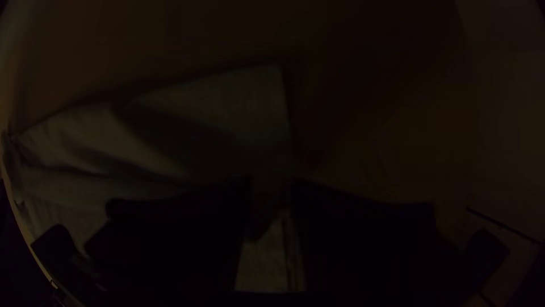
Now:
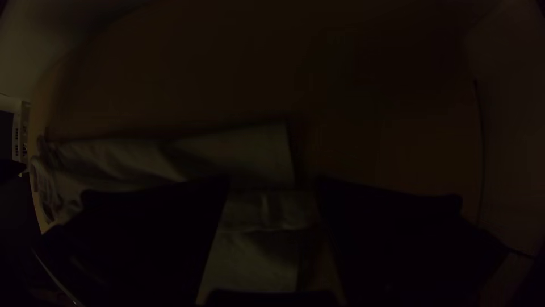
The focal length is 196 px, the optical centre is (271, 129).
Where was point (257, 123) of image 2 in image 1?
[243, 67]
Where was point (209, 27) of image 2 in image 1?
out of view
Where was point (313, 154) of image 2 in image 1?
[316, 106]
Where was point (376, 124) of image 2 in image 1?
[385, 74]
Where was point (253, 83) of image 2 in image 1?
[236, 19]
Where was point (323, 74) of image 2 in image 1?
[323, 12]
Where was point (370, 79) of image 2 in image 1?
[376, 24]
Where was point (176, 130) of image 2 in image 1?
[137, 87]
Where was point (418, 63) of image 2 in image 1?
[420, 17]
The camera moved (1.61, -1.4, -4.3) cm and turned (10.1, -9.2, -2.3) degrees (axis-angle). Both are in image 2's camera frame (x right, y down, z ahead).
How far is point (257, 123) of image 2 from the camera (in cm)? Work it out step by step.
Match in image 1: (243, 67)
Lens distortion: small
Corrected for the turn = (243, 67) rotated by (-10.1, 9.2, 2.3) degrees = (277, 103)
Parallax in x = 277 - 257 = 20 px
Pixels from centre = 277 - 271 = 6 px
Depth = (focal length × move right - pixels from centre × move ahead) / parallax = (196 × 1.61 - 6 × (-4.3)) / 20 = (315.56 - (-25.8)) / 20 = 341.36 / 20 = 17.1 cm
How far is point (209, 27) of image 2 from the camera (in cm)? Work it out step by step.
Match in image 1: out of view, so can't triangulate
Estimated depth ≈ 19.7 cm
